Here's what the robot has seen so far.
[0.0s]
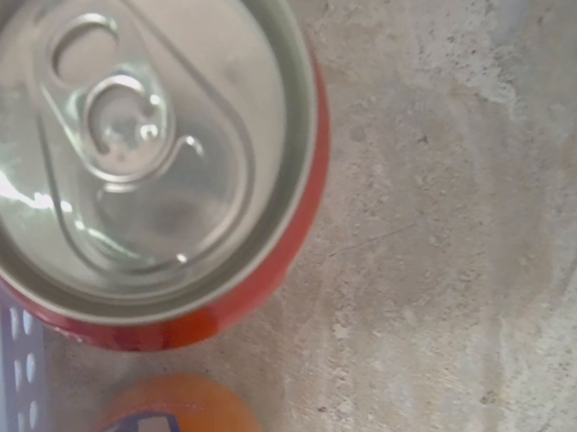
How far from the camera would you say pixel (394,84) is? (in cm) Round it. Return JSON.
{"estimate_cm": 20}
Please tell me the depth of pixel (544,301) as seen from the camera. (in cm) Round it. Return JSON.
{"estimate_cm": 20}
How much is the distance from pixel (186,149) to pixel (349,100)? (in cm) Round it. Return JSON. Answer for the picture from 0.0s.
{"estimate_cm": 13}
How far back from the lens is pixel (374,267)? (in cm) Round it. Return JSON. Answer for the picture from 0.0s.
{"estimate_cm": 19}
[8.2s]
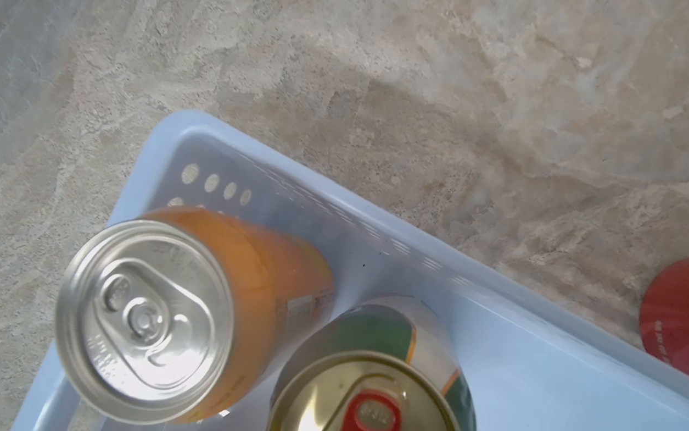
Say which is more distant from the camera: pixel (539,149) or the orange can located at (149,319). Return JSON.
{"estimate": "pixel (539,149)"}
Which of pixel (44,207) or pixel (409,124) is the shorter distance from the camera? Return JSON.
{"estimate": "pixel (409,124)"}
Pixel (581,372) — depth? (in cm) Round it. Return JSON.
{"estimate_cm": 18}
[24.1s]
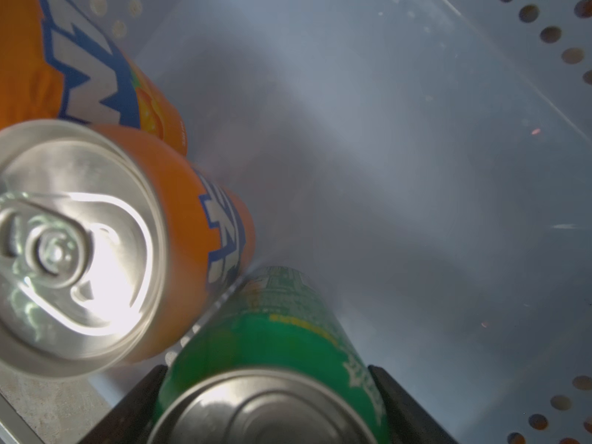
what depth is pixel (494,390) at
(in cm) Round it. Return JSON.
{"estimate_cm": 17}
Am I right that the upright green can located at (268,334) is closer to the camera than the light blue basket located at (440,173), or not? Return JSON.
{"estimate": true}
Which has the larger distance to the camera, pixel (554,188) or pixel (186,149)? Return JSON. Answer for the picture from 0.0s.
{"estimate": "pixel (554,188)"}
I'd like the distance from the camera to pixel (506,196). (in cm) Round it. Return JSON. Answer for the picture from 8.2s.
{"estimate_cm": 21}
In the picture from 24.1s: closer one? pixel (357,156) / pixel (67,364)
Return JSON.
{"estimate": "pixel (67,364)"}
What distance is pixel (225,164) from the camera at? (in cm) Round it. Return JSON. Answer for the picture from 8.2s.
{"estimate_cm": 18}
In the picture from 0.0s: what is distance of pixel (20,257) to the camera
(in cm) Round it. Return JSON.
{"estimate_cm": 7}
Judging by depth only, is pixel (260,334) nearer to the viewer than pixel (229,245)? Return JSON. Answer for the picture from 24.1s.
{"estimate": true}
